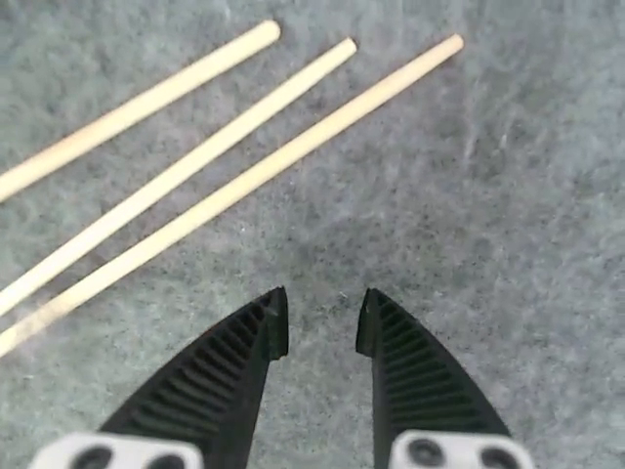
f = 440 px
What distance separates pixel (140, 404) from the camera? About 86 millimeters
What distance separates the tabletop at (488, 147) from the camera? About 136 millimeters
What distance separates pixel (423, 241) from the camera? About 139 millimeters
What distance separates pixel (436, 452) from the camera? About 74 millimeters
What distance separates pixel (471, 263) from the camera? About 141 millimeters
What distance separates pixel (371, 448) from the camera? About 150 millimeters
